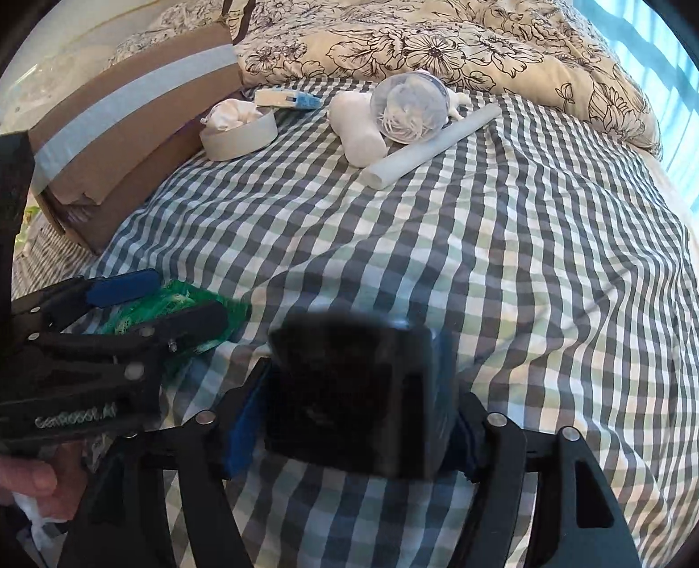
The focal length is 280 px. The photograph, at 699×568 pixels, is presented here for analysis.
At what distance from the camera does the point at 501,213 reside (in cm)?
16.0

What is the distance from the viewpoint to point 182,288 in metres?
0.14

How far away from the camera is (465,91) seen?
0.914 feet

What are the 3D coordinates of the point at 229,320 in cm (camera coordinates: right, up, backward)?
(-6.3, -1.9, -13.5)

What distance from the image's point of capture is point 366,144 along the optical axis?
19.4 centimetres

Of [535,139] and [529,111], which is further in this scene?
[529,111]

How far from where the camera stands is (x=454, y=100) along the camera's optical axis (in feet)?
0.78

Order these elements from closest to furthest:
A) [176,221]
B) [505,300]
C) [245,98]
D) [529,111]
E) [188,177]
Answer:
1. [505,300]
2. [176,221]
3. [188,177]
4. [529,111]
5. [245,98]

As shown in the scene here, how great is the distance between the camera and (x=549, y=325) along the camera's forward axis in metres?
0.11

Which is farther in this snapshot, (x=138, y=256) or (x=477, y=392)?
(x=138, y=256)

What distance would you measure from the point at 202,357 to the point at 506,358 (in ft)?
0.48

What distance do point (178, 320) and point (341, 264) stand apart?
0.273 ft

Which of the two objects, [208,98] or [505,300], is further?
[208,98]

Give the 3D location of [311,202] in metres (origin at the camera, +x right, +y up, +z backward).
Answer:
(-0.026, 0.056, -0.182)

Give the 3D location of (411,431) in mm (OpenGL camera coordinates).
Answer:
(20, -47, -77)

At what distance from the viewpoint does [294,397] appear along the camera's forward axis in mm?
91

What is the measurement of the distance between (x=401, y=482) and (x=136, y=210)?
302 millimetres

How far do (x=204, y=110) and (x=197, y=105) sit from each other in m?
0.01

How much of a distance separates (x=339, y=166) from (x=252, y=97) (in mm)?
310

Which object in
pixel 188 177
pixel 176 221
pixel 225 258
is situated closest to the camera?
pixel 225 258

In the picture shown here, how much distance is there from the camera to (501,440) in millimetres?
61

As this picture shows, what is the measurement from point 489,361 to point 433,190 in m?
0.12

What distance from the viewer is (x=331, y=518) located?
3.00 inches
